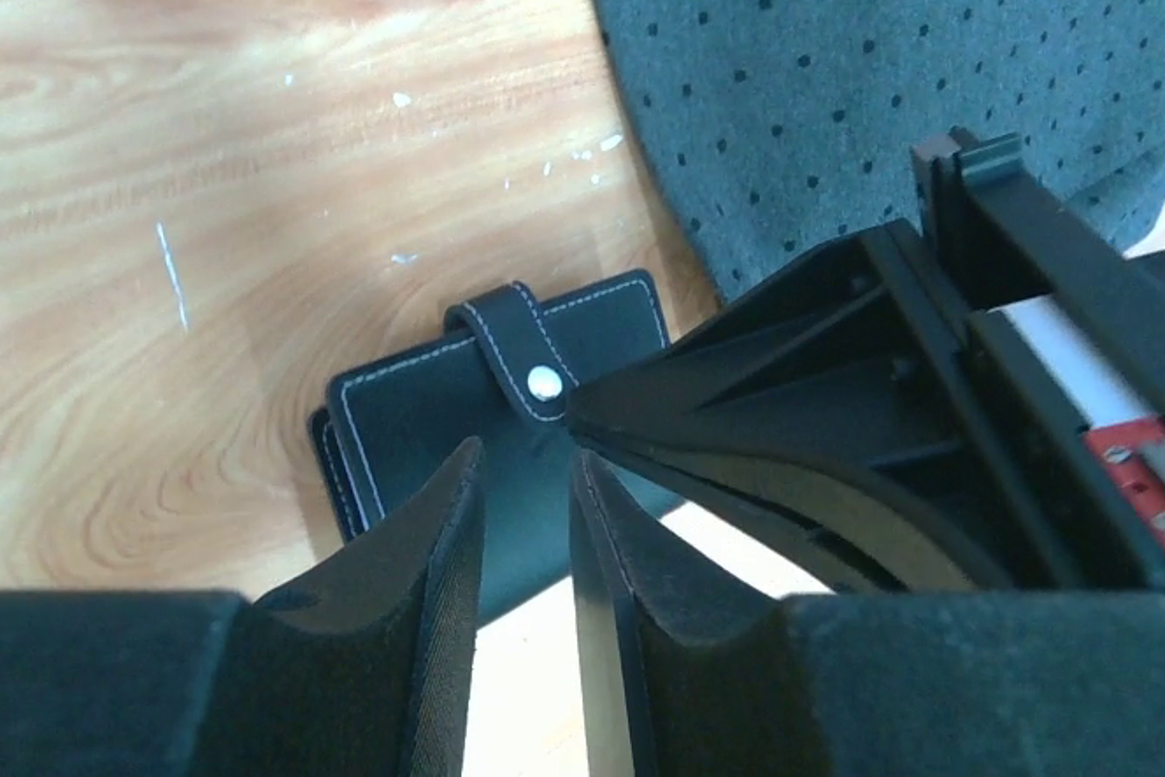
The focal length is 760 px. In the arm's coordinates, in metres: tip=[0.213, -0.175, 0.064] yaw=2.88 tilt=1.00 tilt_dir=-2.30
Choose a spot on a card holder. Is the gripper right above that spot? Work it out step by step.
Card holder: pixel (478, 383)
Spot straight below the gripper: (430, 434)
Offset right in the picture ≈ 0.012 m
Offset up in the picture ≈ 0.012 m
Picture right, in the arm's axes = (cos(yaw), sin(yaw)) = (cos(2.88), sin(2.88)) = (-0.966, 0.259)
Picture up, in the arm's axes = (-sin(yaw), cos(yaw)) = (-0.259, -0.966)
Move = offset right × picture right + offset up × picture up = 0.012 × (-0.966, 0.259) + 0.012 × (-0.259, -0.966) = (-0.015, -0.008) m
Target = tip + move = (0.213, -0.175) + (-0.015, -0.008) = (0.198, -0.183) m
Length of the move = √((-0.015)² + (-0.008)²) = 0.017 m
Lined up (within 0.02 m)? 0.017 < 0.02, so yes
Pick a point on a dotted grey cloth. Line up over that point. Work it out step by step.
Dotted grey cloth: pixel (809, 49)
Spot straight below the gripper: (430, 434)
Offset right in the picture ≈ 0.131 m
Offset up in the picture ≈ 0.121 m
Picture right, in the arm's axes = (cos(yaw), sin(yaw)) = (cos(2.88), sin(2.88)) = (-0.966, 0.259)
Picture up, in the arm's axes = (-sin(yaw), cos(yaw)) = (-0.259, -0.966)
Move = offset right × picture right + offset up × picture up = 0.131 × (-0.966, 0.259) + 0.121 × (-0.259, -0.966) = (-0.158, -0.083) m
Target = tip + move = (0.213, -0.175) + (-0.158, -0.083) = (0.055, -0.258) m
Length of the move = √((-0.158)² + (-0.083)²) = 0.178 m
Already lined up (within 0.02 m)? 0.178 ≥ 0.02, so no
